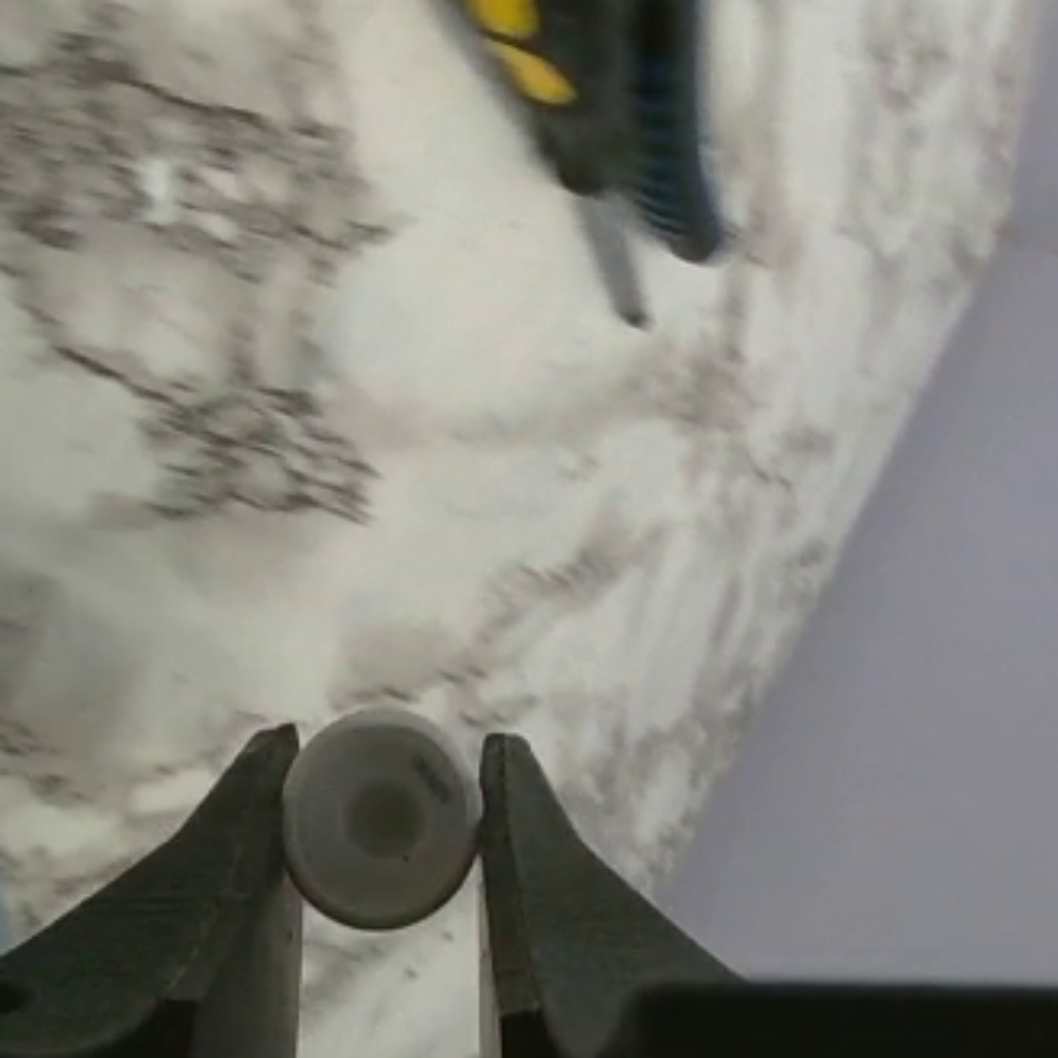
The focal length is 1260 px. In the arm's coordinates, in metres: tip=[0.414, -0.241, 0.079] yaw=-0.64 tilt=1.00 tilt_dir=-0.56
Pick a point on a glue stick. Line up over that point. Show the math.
Glue stick: pixel (381, 818)
Going straight down, the gripper lands at: (42, 574)
Error right in the image ≈ -0.017 m (measured parallel to the ground, though from here the point appears right of the landing spot)
Error up in the image ≈ 0.020 m (measured parallel to the ground, though from here the point appears below the landing spot)
Image right, in the arm's axes = (cos(yaw), sin(yaw)) = (cos(-0.64), sin(-0.64)) = (0.802, -0.597)
Image up, in the arm's axes = (-sin(yaw), cos(yaw)) = (0.597, 0.802)
Move = error right * image right + error up * image up = -0.017 * (0.802, -0.597) + 0.020 * (0.597, 0.802) = (-0.002, 0.026) m
Target = tip + move = (0.414, -0.241) + (-0.002, 0.026) = (0.412, -0.215) m
Length of the move = sqrt((-0.002)^2 + 0.026^2) = 0.026 m
Already lined up (within 0.02 m)? 0.026 >= 0.02, so no
